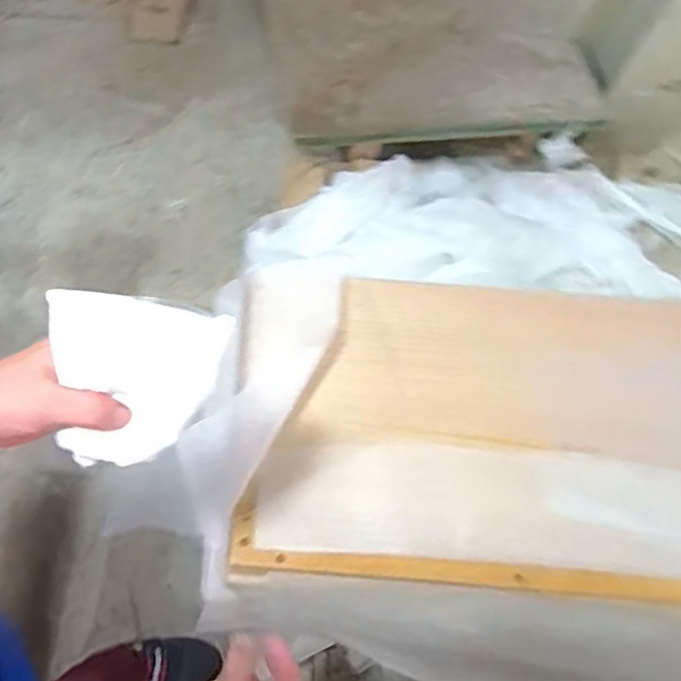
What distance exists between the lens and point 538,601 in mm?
858

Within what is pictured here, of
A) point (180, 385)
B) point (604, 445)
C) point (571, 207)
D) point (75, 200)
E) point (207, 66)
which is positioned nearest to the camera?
point (180, 385)

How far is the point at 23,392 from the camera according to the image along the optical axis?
0.386 m

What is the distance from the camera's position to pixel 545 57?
5.683ft

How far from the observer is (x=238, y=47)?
1.826 meters

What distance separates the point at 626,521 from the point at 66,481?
95.6 centimetres

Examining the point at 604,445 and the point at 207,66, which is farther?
the point at 207,66

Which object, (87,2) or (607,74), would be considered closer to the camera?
(607,74)

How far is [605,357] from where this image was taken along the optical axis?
3.230 feet

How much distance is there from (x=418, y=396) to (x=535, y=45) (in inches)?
49.15

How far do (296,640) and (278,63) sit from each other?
1362 mm

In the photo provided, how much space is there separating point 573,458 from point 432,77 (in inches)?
44.01

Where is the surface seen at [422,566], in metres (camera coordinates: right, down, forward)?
(0.088, 0.255, 0.821)

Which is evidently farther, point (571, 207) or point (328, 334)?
point (571, 207)

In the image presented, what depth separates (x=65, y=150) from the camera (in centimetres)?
159.2

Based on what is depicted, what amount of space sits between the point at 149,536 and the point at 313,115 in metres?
0.982

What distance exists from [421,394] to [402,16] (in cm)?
127.5

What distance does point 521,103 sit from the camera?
165.2 centimetres

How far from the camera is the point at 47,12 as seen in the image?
1846 millimetres

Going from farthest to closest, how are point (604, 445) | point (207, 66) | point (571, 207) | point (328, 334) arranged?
point (207, 66), point (571, 207), point (604, 445), point (328, 334)

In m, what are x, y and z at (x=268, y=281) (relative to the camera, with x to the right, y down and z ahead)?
(-0.101, -0.083, 0.910)

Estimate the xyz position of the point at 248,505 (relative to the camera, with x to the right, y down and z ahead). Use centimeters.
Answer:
(-11.4, 19.6, 81.6)

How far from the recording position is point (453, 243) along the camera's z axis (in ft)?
4.144
